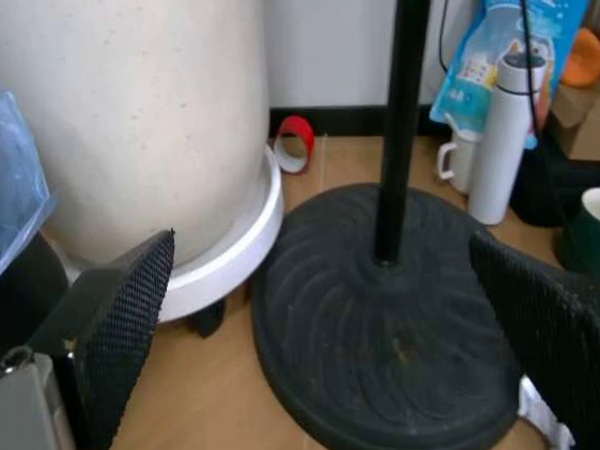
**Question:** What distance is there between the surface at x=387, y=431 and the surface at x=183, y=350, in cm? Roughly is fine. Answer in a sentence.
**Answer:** That's roughly 31 cm.

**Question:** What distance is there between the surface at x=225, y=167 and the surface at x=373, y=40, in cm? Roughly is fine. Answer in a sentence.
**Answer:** That's roughly 53 cm.

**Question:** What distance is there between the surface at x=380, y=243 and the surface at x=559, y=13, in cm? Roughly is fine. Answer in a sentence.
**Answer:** That's roughly 46 cm.

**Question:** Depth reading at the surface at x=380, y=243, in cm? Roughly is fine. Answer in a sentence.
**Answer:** The camera is 51 cm from the surface at x=380, y=243.

